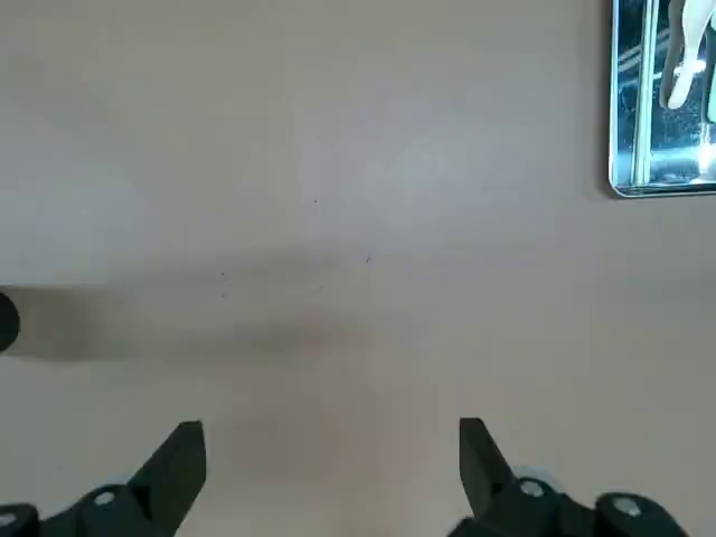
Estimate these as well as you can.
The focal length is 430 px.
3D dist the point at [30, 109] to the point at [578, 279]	0.740 m
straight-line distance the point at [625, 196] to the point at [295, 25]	0.471 m
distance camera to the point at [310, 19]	0.532 m
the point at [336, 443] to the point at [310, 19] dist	0.558 m
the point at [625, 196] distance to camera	0.554 m
